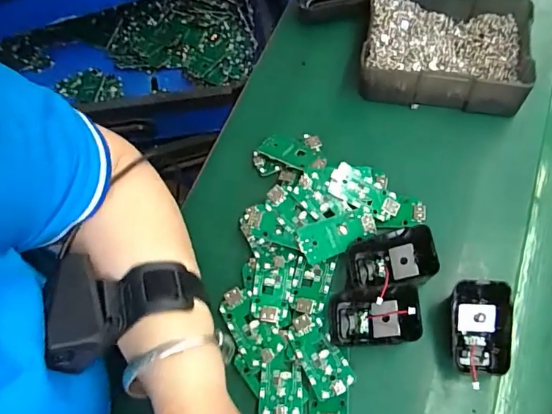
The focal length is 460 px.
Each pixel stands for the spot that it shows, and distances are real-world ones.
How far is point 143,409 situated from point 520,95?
43.0cm

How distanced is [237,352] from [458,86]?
30.6cm

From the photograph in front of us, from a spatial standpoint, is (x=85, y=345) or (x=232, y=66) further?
(x=232, y=66)

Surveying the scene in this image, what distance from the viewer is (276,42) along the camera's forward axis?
0.515 metres

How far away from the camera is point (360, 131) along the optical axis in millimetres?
462

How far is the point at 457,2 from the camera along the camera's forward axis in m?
0.456

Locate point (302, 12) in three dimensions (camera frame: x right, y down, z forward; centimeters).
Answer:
(3.2, -20.9, 50.8)

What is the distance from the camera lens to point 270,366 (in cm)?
34.6

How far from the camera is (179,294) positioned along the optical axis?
0.942 feet

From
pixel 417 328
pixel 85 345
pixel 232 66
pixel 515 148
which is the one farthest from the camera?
pixel 232 66

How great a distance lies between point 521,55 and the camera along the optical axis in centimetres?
43.9

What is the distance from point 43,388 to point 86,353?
2.7 centimetres

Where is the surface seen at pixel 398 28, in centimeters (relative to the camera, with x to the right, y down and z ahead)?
(12.5, -17.9, 45.9)

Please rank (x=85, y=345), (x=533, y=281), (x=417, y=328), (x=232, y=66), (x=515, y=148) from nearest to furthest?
(x=85, y=345), (x=417, y=328), (x=533, y=281), (x=515, y=148), (x=232, y=66)

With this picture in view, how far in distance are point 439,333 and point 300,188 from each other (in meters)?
0.167

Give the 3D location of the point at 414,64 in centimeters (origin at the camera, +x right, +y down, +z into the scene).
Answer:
(13.9, -14.0, 44.5)

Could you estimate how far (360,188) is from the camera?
39.2 centimetres

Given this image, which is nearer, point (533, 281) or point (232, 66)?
point (533, 281)

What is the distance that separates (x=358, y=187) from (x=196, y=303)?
175 millimetres

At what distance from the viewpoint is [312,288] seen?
0.371 metres

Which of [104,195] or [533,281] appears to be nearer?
[104,195]

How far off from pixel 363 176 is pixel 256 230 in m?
0.105

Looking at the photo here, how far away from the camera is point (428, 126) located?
1.450ft
